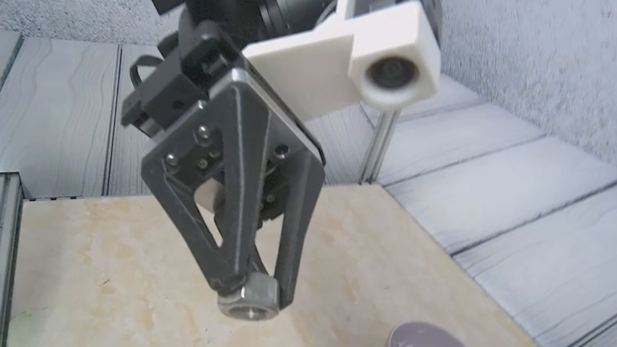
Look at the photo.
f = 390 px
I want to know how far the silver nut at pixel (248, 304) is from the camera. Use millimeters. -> 153 millimeters from the camera.
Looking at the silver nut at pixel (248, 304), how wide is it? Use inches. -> My estimate is 0.9 inches.
